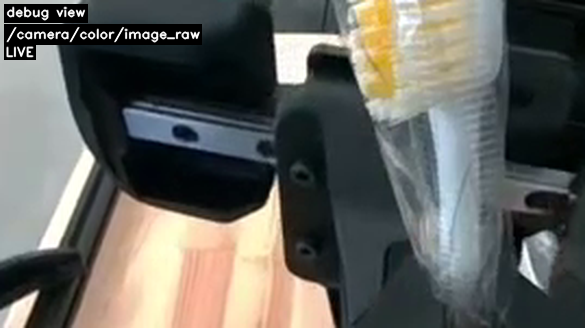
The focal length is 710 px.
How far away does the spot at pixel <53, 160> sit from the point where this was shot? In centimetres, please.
196.9 centimeters
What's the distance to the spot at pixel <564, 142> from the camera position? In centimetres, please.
14.2 centimeters
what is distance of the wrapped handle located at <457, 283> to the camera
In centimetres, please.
8.9 centimeters
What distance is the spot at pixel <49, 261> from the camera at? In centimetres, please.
47.5 centimeters
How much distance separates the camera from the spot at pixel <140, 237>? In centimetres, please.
53.5 centimeters
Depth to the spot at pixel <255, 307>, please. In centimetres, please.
47.8 centimeters
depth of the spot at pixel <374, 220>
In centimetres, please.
12.8 centimeters
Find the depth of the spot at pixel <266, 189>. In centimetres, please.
18.1 centimeters
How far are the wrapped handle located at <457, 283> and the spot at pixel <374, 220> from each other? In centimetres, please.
4.0 centimeters
